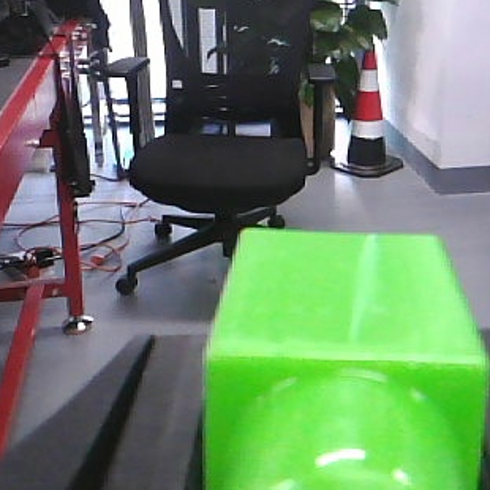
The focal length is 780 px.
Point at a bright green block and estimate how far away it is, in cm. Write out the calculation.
Pixel: (343, 339)
Endpoints: (204, 401), (487, 403)
Span in the image = sqrt((487 - 204)^2 + (403 - 401)^2) = 283 px
Physical span ≈ 3.1 cm
Depth = focal length * physical span / span in the image = 780 * 3.1 / 283 = 8.5 cm
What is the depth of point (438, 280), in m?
0.099
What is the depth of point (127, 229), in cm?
263.0
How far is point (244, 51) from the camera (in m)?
2.402
